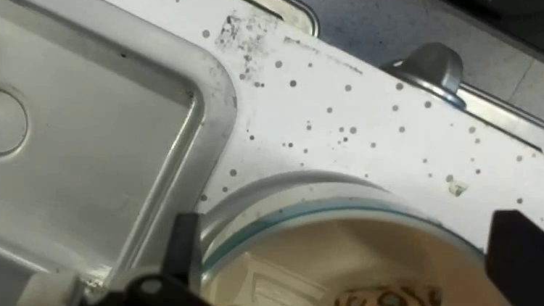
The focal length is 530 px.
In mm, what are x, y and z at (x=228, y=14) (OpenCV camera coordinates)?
(-19, -58, 224)

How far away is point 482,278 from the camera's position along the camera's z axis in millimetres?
172

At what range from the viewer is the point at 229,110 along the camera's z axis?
0.228 meters

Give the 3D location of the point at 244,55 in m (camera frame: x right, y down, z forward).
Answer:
(-0.012, -0.041, 0.227)

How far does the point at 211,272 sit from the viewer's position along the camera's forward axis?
15.6cm

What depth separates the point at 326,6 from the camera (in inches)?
29.01

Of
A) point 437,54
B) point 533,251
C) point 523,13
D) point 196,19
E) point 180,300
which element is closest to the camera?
point 180,300

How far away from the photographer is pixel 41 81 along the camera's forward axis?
0.286 m

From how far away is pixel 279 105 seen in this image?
0.750 feet

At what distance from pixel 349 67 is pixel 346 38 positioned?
21.03 inches

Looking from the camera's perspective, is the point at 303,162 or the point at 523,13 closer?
the point at 303,162

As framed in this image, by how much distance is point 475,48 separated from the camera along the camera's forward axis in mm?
755

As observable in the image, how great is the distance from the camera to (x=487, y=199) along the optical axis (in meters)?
0.230

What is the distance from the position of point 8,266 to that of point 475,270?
248 millimetres

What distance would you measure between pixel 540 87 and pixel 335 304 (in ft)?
2.237

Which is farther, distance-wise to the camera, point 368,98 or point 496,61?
point 496,61

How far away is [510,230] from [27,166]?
248 mm

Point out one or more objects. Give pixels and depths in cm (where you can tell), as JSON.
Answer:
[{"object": "pot", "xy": [270, 292]}, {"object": "metal sink", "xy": [97, 177], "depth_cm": 29.4}]
